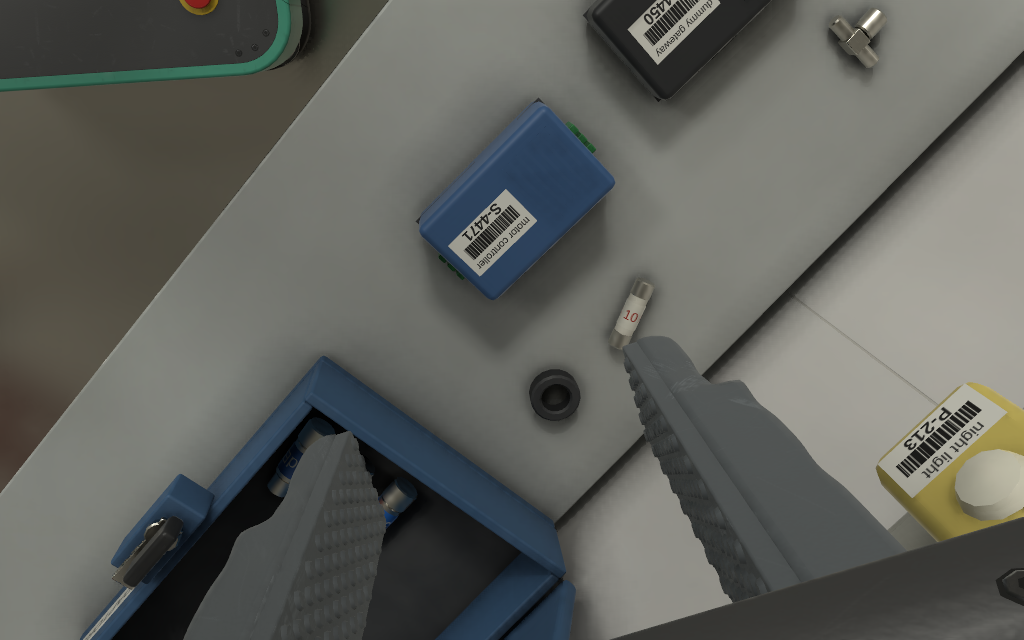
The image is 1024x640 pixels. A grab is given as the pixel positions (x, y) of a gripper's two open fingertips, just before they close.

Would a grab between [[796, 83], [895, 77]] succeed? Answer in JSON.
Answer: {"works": false, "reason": "misses"}

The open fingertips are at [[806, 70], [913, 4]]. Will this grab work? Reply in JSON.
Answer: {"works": true}

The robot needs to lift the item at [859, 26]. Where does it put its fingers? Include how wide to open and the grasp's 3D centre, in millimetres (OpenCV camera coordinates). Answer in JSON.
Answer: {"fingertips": [[829, 61], [891, 5]], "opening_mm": 50, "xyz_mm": [224, -184, 528]}

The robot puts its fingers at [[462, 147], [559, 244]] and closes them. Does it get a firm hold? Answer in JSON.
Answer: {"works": true}

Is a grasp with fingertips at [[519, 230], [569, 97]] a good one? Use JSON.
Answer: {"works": false, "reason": "finger_hits_object"}

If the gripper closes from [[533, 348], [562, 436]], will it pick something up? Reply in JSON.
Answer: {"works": true}

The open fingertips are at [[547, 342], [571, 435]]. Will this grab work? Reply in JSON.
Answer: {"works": true}

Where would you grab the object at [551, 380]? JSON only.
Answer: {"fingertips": [[515, 404], [590, 379]]}

